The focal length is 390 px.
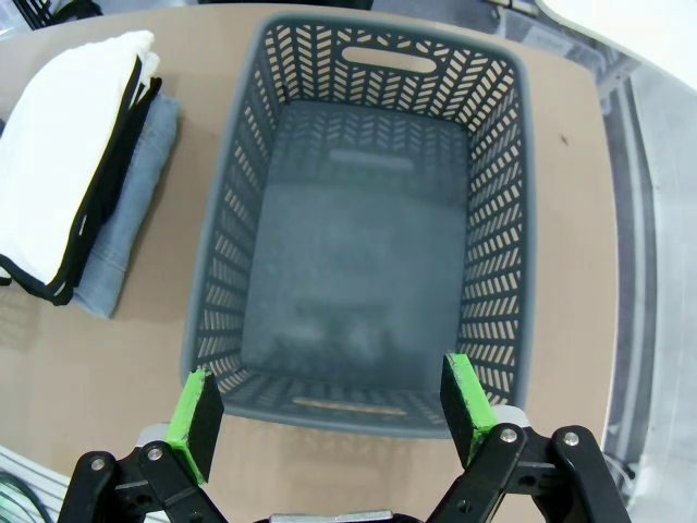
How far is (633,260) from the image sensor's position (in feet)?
4.455

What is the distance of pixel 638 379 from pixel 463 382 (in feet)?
5.540

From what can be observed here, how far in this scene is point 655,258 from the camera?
1.314m

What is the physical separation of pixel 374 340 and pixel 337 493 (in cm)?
15.3

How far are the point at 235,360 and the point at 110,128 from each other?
0.740 feet

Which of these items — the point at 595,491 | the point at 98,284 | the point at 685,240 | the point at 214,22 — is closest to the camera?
the point at 595,491

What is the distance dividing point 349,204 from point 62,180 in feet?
0.861

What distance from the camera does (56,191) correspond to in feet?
0.846

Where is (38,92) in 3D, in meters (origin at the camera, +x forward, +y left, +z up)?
(0.274, 0.304, 0.176)

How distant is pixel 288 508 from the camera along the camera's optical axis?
332mm

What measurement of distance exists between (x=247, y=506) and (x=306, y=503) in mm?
58

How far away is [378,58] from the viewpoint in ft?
1.237

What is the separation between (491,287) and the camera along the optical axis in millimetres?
303

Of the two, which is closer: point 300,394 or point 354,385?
point 300,394

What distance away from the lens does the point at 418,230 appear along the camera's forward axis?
0.376 meters

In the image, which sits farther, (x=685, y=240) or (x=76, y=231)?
(x=685, y=240)

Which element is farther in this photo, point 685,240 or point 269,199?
point 685,240

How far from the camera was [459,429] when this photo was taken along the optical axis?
0.112 m

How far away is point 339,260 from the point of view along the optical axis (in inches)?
14.43

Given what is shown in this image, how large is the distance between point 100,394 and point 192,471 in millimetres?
325

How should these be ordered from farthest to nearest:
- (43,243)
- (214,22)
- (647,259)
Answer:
(647,259), (214,22), (43,243)

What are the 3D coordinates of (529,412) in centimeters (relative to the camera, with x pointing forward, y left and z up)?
(35.9, -18.7, -14.5)

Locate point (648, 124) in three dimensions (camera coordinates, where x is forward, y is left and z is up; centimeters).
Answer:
(139.0, -142.2, 69.0)
